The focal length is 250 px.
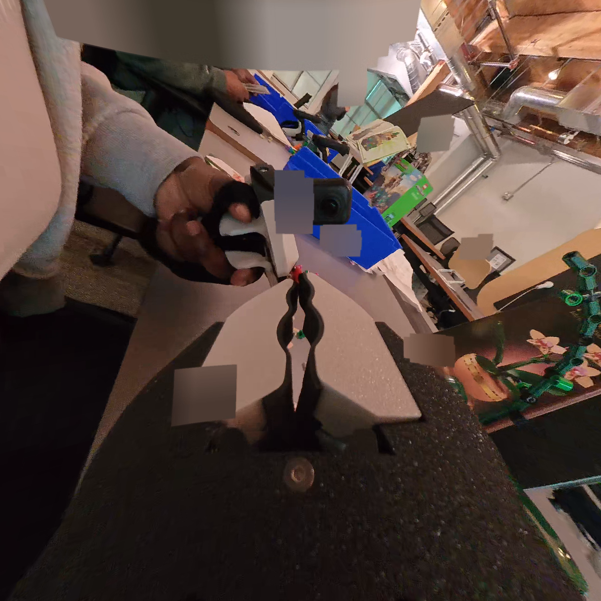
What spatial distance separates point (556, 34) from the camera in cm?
304.1

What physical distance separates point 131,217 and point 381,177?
103.5cm

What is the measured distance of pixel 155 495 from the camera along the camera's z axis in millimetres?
46

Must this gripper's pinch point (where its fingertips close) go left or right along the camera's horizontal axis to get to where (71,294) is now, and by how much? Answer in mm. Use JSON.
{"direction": "left", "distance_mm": 764}

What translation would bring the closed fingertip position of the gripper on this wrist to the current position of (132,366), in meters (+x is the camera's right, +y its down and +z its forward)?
(-0.113, 0.055, 0.028)

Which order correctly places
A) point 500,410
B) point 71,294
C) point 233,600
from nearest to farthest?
point 233,600, point 500,410, point 71,294

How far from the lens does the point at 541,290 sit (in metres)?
0.409

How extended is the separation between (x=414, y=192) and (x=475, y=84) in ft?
17.144

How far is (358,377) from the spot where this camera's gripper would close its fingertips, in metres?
0.079

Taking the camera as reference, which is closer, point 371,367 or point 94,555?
point 94,555

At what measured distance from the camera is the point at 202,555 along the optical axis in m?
0.040

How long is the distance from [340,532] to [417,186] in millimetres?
1110

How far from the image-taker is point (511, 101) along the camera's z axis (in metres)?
3.647

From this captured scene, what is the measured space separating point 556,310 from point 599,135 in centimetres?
430.1

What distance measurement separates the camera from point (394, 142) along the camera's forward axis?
101.9 centimetres

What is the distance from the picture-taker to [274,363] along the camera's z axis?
0.255 ft

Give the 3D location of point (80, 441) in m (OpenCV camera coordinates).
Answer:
(-0.193, 0.124, 0.222)

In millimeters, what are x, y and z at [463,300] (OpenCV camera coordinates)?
(1257, -4, 1945)

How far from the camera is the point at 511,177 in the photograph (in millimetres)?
4775

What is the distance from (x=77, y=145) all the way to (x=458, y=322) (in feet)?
6.946

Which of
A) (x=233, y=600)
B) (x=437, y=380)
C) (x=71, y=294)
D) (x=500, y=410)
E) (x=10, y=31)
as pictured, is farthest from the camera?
(x=71, y=294)

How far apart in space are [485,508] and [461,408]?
0.073ft

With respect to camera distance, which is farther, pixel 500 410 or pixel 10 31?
pixel 500 410

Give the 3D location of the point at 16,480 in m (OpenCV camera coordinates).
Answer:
(-0.203, 0.129, 0.180)

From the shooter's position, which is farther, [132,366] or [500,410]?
[500,410]

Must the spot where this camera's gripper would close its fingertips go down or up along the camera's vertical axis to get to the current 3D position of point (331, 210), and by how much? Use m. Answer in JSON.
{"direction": "up", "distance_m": 0.081}

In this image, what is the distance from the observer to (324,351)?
3.22 inches
